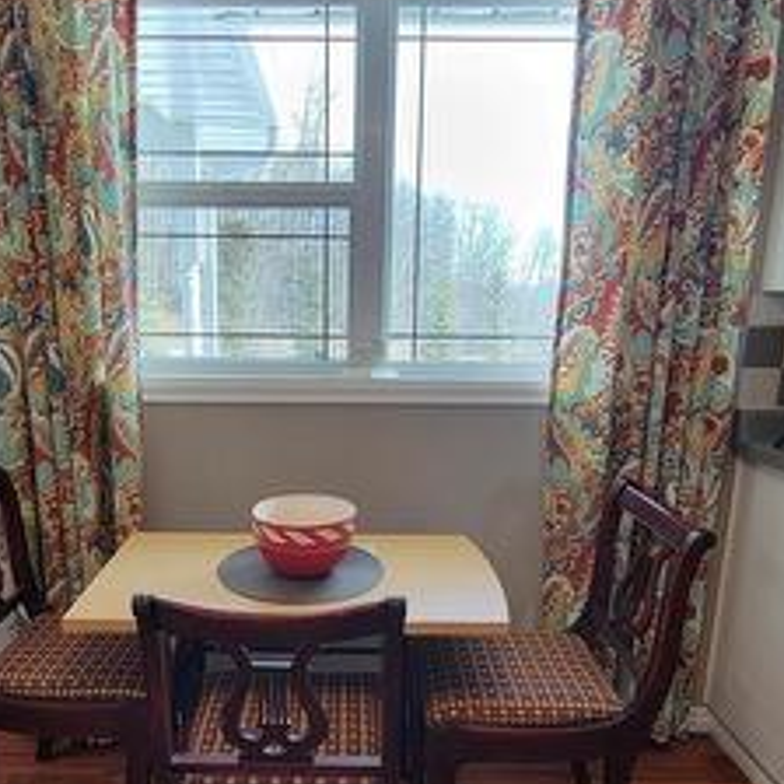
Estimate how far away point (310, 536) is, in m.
1.58
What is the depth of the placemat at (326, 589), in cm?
160.9
